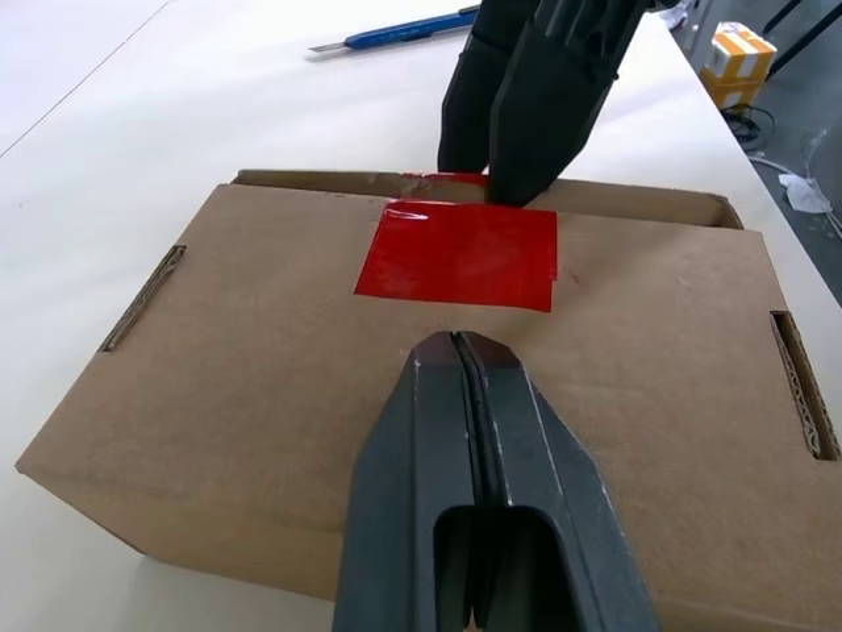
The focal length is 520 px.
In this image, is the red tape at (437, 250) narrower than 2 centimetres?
nope
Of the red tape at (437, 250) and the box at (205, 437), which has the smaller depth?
box
